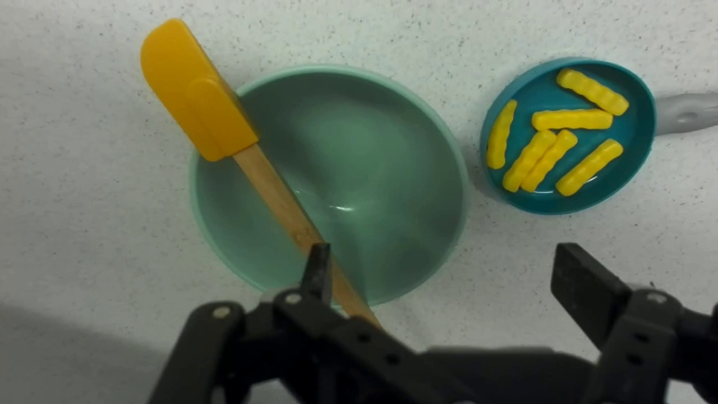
Query: How far off is the spot at pixel (492,333) from whoever took this picture (mm)? No need to be exact.
Result: 417
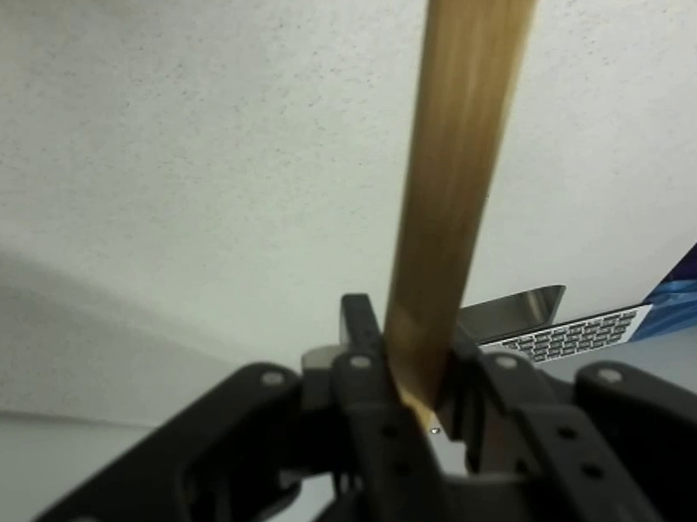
Query: How far off is the spot at pixel (13,319) from whoever took this picture (mm)? No need to be exact.
Result: 452
